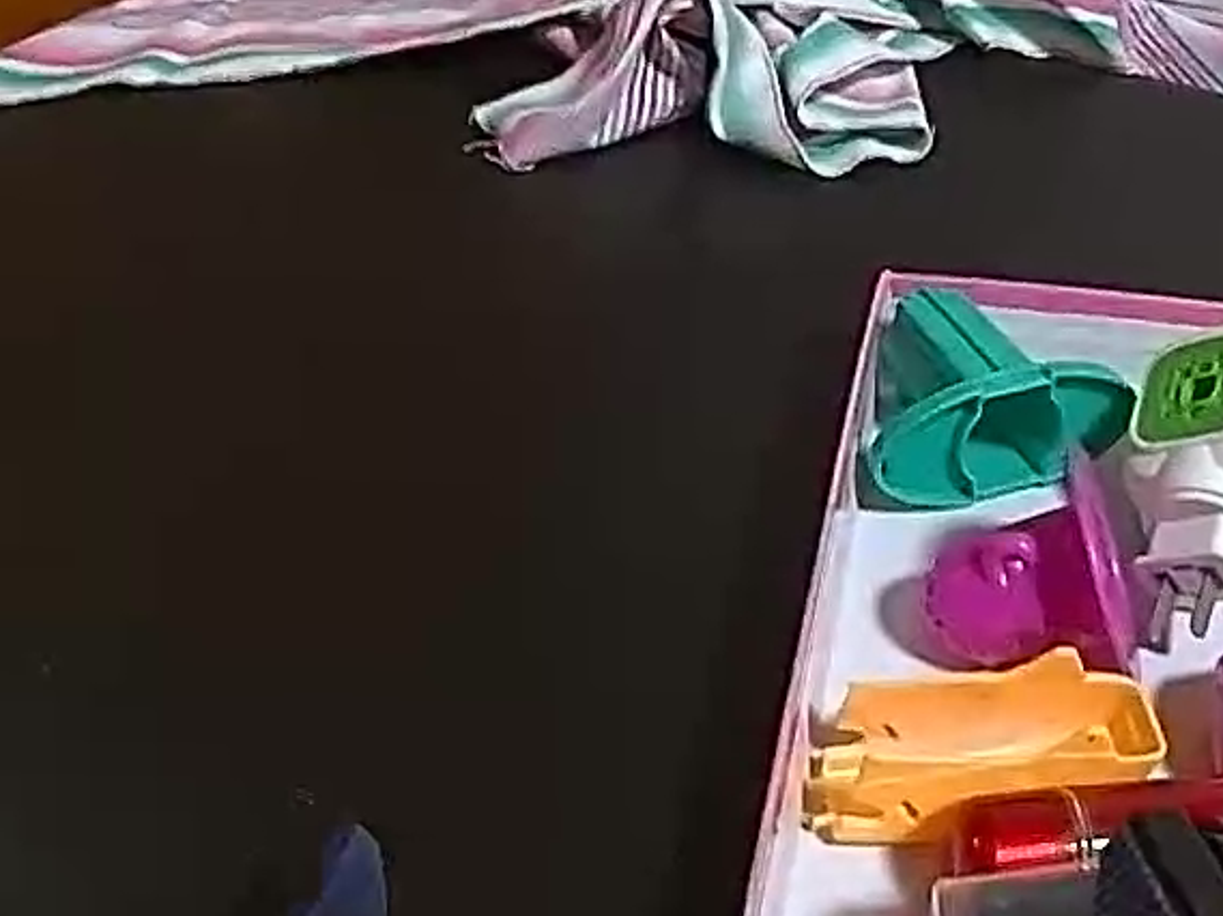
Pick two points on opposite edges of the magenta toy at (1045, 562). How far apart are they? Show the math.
Real size ≈ 4.5 cm
Opposite edges: (931, 562), (1125, 562)
Size in the image = 1125 - 931 = 194 px
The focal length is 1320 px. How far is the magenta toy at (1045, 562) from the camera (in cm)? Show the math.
Distance from the camera = focal length * real size / size in the image = 1320 * 4.5 / 194 = 30.6 cm
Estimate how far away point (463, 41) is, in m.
0.60
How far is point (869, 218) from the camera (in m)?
0.47
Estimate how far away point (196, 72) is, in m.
0.59
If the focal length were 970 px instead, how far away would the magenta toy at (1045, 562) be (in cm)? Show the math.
Distance from the camera = focal length * real size / size in the image = 970 * 4.5 / 194 = 22.5 cm
